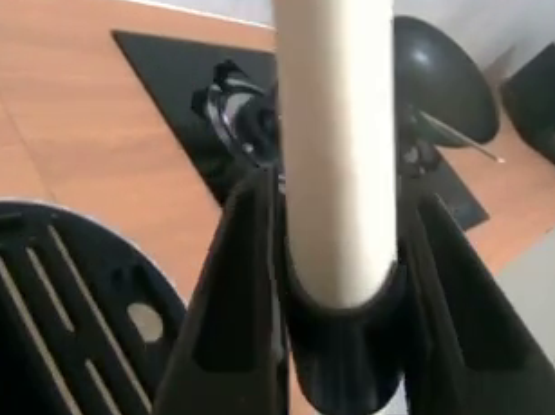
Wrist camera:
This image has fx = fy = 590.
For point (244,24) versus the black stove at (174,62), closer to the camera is the black stove at (174,62).
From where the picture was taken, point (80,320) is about 22.1 cm away.
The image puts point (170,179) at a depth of 62.8 cm.
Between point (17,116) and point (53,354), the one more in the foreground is point (53,354).
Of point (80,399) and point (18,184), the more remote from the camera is point (18,184).
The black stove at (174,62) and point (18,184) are 33.2 cm apart.
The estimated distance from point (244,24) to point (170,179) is 42.7 cm.
